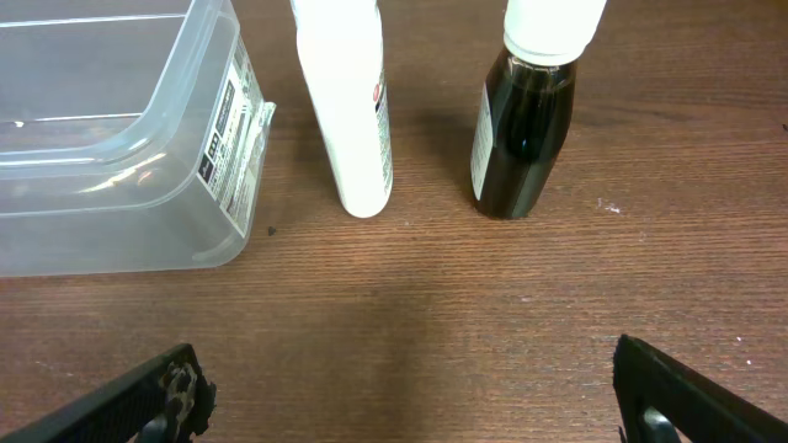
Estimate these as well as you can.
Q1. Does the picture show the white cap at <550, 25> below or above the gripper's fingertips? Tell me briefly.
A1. In the picture, the white cap at <550, 25> is above the gripper's fingertips.

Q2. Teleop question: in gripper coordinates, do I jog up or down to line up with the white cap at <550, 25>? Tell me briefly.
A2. You'd move up.

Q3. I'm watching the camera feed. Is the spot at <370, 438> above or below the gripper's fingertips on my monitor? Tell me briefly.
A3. In the picture, the spot at <370, 438> is below the gripper's fingertips.

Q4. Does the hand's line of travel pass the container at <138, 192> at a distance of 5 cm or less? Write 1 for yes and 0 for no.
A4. 0

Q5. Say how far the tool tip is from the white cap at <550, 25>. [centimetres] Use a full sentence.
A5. The distance separating the white cap at <550, 25> from the fingertips is 11.4 cm.

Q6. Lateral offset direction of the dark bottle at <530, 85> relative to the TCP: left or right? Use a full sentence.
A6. From the hand's current position, the dark bottle at <530, 85> is to the right.

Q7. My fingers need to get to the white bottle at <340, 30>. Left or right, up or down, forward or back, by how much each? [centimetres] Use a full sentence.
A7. Reaching the white bottle at <340, 30> means the fingers travel 1.6 cm to the left, 7.4 cm up and 7.0 cm forward.

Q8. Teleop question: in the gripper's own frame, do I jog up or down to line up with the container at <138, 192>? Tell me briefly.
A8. Shift up.

